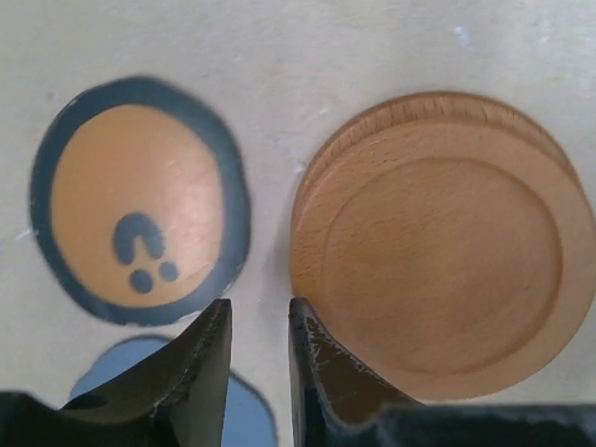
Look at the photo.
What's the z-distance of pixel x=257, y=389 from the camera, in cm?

Depth: 18.4 centimetres.

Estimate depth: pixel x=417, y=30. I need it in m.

0.143 metres.

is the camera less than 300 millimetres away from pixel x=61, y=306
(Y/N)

Y.

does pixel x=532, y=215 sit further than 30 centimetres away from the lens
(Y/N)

N.

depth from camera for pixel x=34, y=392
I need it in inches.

Somewhere near 7.9 inches.

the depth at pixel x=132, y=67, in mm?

Its depth is about 158 millimetres.

